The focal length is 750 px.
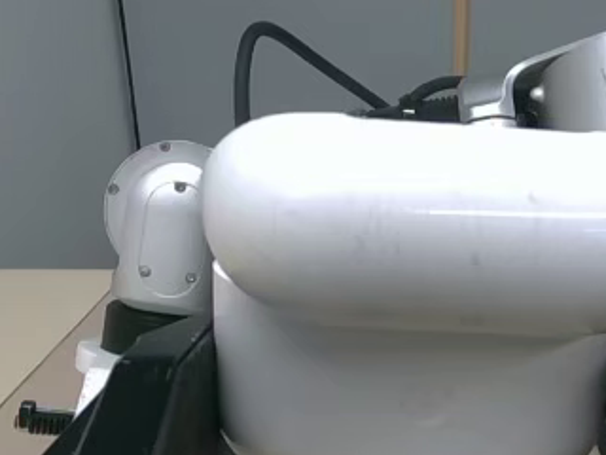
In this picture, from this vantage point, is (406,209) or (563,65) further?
(563,65)

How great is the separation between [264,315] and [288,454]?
0.019 meters

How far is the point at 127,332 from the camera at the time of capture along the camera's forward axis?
0.298 m

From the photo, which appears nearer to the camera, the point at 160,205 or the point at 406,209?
the point at 406,209

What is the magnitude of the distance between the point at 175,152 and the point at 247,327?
0.755 feet

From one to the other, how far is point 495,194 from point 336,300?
19 mm

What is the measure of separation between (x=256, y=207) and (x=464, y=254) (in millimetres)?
21

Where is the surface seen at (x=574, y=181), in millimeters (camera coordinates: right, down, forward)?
(27, -5, 73)

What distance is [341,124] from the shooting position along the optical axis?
0.079 m

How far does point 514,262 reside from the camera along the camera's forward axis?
2.83 inches

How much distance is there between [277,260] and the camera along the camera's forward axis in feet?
0.242

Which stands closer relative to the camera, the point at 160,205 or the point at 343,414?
the point at 343,414

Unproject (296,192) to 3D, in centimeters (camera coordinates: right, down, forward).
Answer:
(-0.1, -0.3, 7.3)

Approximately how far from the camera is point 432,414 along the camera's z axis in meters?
0.088

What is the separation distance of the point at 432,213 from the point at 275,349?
2.6 centimetres

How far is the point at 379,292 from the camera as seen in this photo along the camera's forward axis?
0.074 m

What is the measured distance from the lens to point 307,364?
0.086 m

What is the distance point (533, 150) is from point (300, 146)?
0.077 ft

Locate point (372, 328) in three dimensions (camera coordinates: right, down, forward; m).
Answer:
(0.008, 0.011, 0.082)

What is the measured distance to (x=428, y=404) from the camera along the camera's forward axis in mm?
87

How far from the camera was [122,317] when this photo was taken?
0.980 ft
